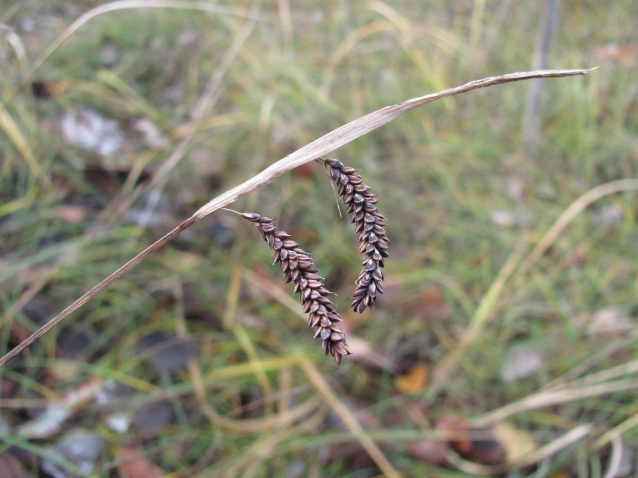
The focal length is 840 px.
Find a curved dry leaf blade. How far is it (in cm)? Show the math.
Pixel: (364, 128)
Endpoints: (192, 217), (590, 70)
Span in the image = sqrt((590 - 192)^2 + (217 - 70)^2) = 424 px
Physical span ≈ 6.9 cm
Distance = focal length * physical span / span in the image = 840 * 6.9 / 424 = 13.7 cm
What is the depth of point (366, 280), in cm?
12.6
